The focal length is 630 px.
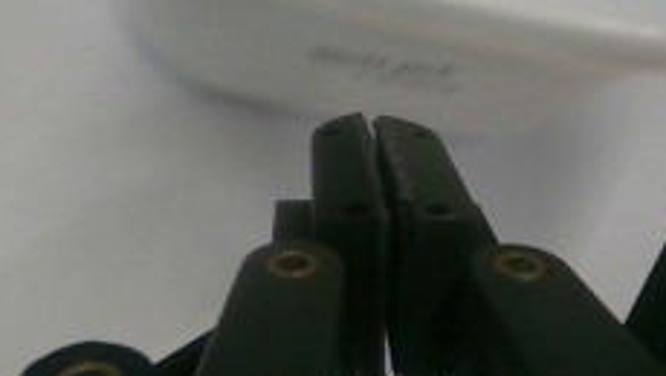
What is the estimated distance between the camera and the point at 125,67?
0.135 meters

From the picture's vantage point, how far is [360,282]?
84 mm

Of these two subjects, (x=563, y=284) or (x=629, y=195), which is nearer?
(x=563, y=284)

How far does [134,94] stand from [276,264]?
0.242ft

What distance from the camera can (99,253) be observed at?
0.413 ft

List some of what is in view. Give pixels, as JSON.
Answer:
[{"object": "box", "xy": [389, 65]}]

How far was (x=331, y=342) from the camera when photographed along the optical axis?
6.4 cm

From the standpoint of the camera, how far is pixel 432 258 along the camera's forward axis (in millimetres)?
82

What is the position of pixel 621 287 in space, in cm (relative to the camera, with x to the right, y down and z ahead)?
(7.2, 2.5, 15.7)

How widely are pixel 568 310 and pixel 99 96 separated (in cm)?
10.4

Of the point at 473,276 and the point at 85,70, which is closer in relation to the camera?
the point at 473,276

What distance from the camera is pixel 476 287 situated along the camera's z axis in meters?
0.074

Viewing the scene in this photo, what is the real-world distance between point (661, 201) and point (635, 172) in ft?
0.034

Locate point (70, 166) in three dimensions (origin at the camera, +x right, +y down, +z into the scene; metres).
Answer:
(-0.054, -0.004, 0.128)

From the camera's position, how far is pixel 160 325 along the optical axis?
0.413ft

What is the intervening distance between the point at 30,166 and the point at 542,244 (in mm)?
117

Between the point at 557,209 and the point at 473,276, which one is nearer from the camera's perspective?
the point at 473,276

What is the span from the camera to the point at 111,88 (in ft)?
0.438
